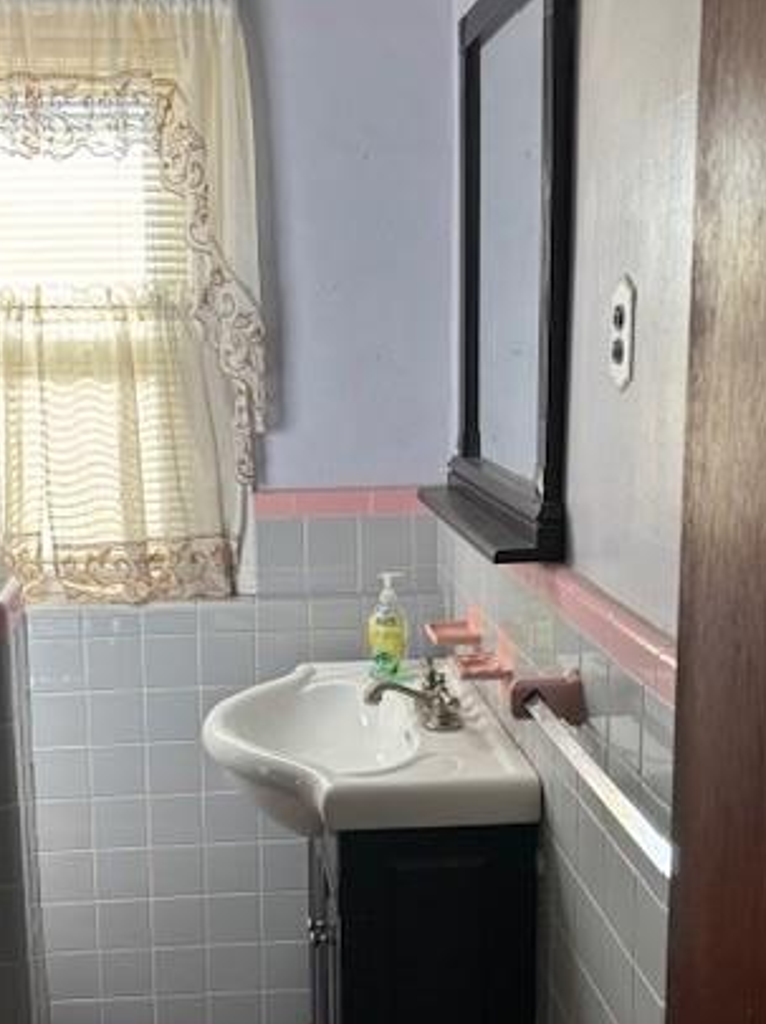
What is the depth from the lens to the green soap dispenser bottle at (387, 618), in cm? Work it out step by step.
Edge pixels: (387, 572), (387, 676)
Real size across the view: about 20.5 cm
Size in the image = 676 - 572 = 104 px
Focal length: about 1330 px
Distance from the camera = focal length * real size / size in the image = 1330 * 20.5 / 104 = 262.2 cm
